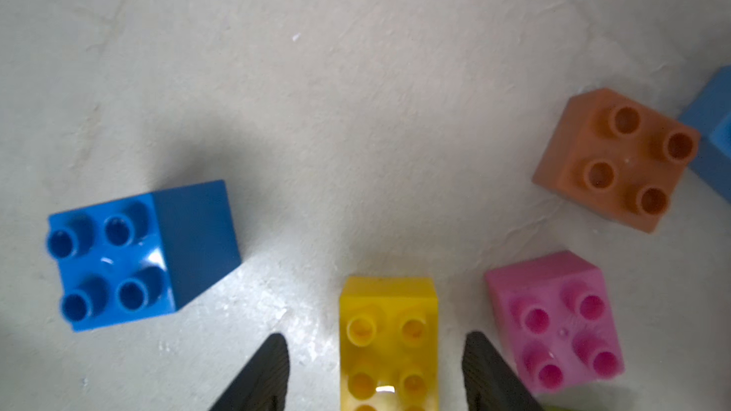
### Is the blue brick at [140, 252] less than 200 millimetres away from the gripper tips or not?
yep

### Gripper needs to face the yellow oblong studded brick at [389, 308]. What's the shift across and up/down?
right: 4 millimetres / up: 2 millimetres

